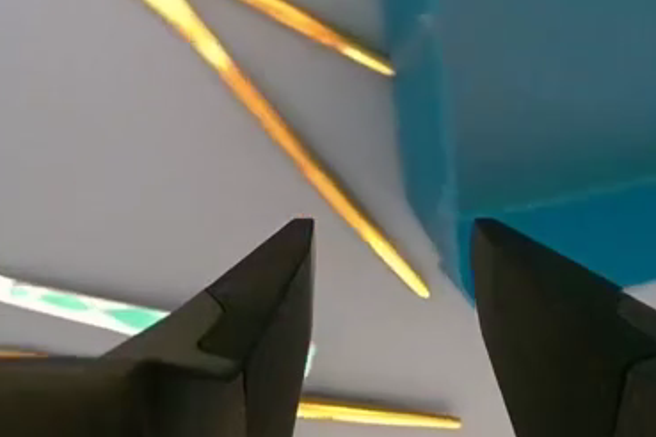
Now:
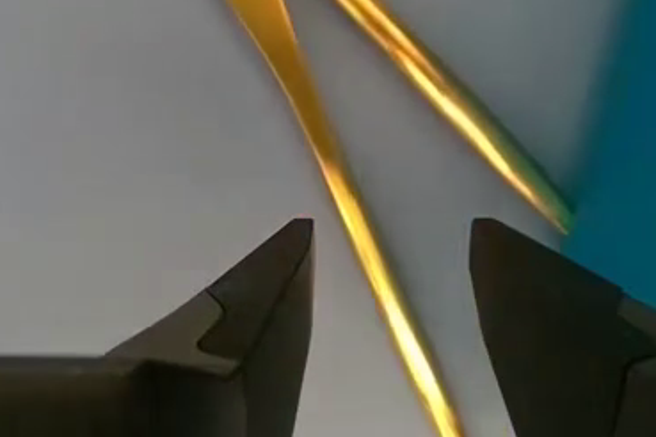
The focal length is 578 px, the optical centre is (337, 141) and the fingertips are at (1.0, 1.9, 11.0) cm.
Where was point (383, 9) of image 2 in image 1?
out of view
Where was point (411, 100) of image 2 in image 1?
[295, 41]
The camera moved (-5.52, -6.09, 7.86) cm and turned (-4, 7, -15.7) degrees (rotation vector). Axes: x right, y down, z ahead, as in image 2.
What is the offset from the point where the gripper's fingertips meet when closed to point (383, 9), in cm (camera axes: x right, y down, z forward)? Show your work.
In image 1: out of view, so can't triangulate
Depth by eye ≈ 12.4 cm
Right of the camera = (x − centre x) × depth ÷ focal length = (383 − 337) × 12.4 ÷ 578 = 1.0 cm
Down from the camera = (y − centre y) × depth ÷ focal length = (9 − 141) × 12.4 ÷ 578 = -2.8 cm
Offset = (right, down, depth) − fingertips = (1.0, -2.8, 12.4) − (1.0, 1.9, 11.0) = (0.0, -4.7, 1.4) cm
Would closing now pinch that exact spot? no
